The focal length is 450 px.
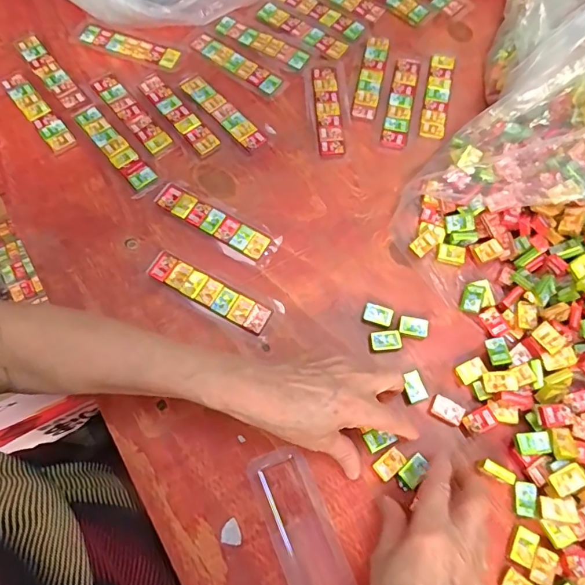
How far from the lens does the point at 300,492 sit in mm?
363

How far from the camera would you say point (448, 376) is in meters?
0.40

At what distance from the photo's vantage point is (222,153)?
18.91 inches

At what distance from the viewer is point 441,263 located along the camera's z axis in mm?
436

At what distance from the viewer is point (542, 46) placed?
16.92 inches

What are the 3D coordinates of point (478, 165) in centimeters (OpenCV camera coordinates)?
(17.9, -12.2, 43.4)

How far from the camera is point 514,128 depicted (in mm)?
444

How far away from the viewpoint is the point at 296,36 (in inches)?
21.17

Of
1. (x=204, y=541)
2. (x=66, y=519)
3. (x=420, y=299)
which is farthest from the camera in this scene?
(x=420, y=299)

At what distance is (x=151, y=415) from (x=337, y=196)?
10.79 inches

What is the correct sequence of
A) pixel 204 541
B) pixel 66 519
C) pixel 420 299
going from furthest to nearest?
pixel 420 299, pixel 204 541, pixel 66 519

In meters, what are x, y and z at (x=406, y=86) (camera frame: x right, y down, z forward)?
(0.128, -0.232, 0.511)

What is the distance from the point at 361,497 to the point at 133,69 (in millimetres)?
505

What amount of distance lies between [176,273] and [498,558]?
1.166ft

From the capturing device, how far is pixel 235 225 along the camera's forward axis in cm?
44.3

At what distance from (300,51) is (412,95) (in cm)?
14.1

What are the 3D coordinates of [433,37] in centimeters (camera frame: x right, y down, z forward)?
(16.8, -30.4, 54.0)

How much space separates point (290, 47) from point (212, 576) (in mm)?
538

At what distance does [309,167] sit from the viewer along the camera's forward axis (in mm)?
477

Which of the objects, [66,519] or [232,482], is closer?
[66,519]

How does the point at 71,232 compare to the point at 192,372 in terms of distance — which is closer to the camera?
the point at 192,372

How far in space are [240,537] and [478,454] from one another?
0.20 m

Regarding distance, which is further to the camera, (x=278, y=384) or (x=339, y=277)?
(x=339, y=277)
